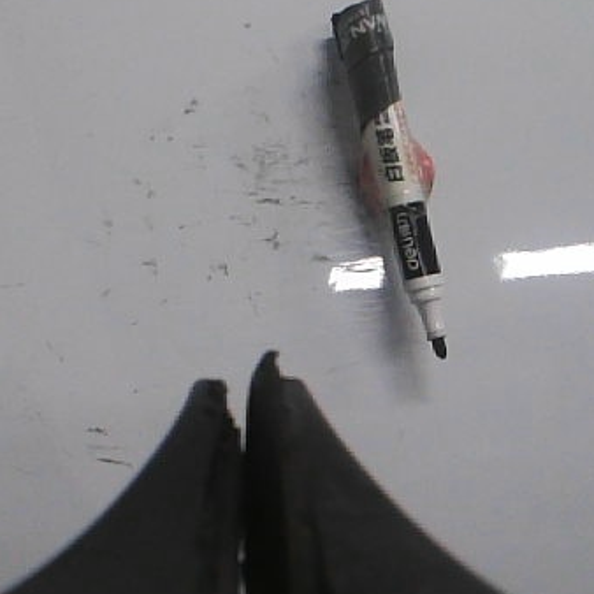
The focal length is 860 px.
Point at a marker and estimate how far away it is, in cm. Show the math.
Pixel: (362, 32)
Edge pixels: (355, 4), (444, 357)
Size in pixels = sqrt((444 - 355)^2 + (357 - 4)^2) = 364 px
Physical size: about 13.7 cm
Distance = focal length * physical size / size in pixels = 860 * 13.7 / 364 = 32.4 cm
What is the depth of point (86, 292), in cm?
34.4
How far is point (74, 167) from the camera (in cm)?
35.0
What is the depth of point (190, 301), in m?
0.344
